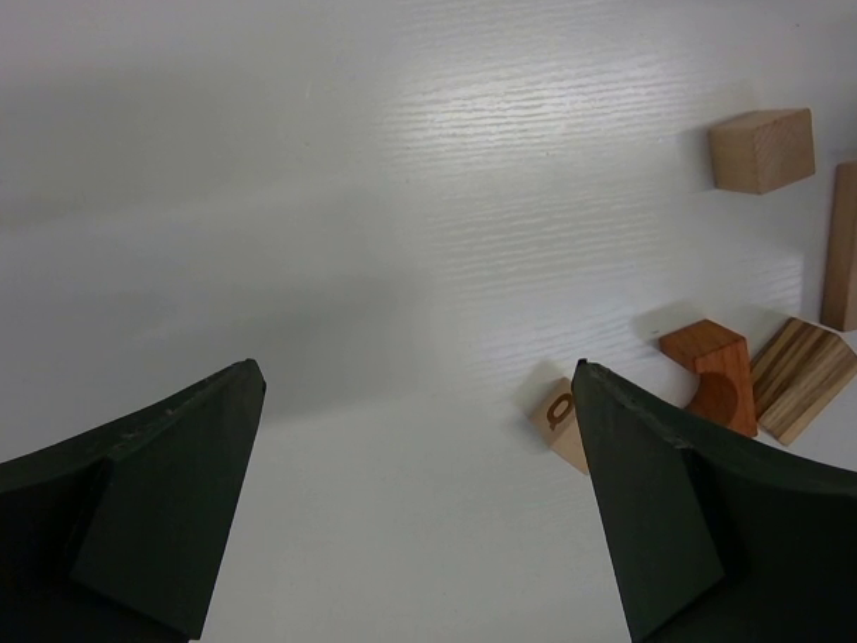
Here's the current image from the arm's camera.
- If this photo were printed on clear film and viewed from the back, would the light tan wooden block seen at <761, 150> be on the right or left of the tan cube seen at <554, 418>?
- Left
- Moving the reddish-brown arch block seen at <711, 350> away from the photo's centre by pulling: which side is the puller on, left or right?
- Right
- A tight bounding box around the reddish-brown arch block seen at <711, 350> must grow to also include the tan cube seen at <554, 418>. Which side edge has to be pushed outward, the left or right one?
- Left
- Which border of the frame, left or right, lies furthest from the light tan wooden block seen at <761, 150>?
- Left
